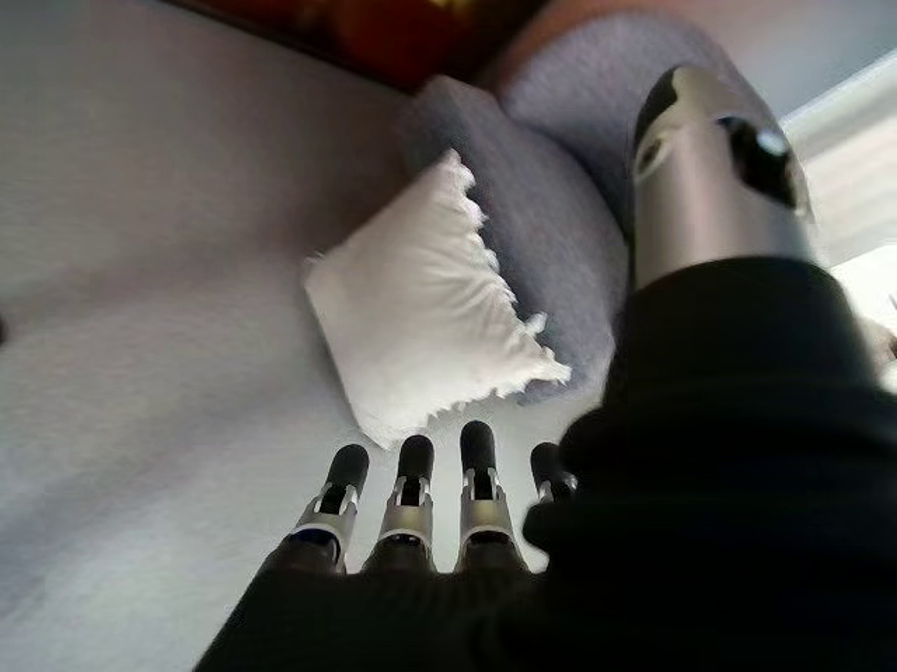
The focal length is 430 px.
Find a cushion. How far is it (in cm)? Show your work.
Pixel: (412, 301)
Endpoints: (377, 214), (466, 401)
Size in pixels = sqrt((466 - 377)^2 + (401 - 214)^2) = 207 px
Actual size ≈ 37.3 cm
Depth = focal length * actual size / size in pixels = 430 * 37.3 / 207 = 77.5 cm
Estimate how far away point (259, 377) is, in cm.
79.3
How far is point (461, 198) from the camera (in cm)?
75.5
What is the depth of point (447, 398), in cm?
77.8
